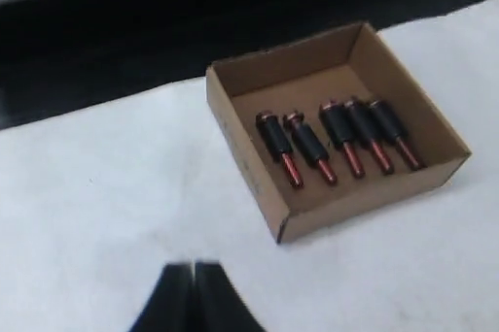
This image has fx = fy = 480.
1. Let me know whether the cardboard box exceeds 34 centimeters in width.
nope
